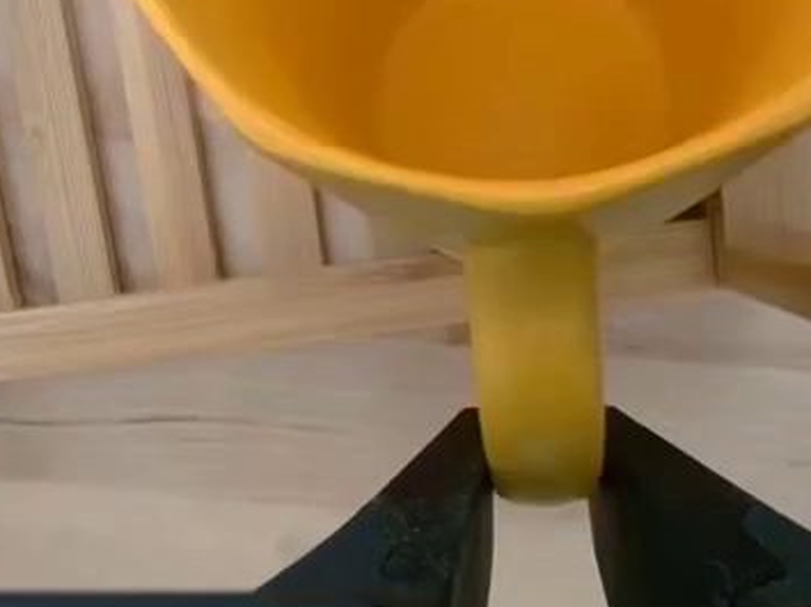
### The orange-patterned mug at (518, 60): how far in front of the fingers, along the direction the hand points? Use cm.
6.1cm.

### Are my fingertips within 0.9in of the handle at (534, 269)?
No.

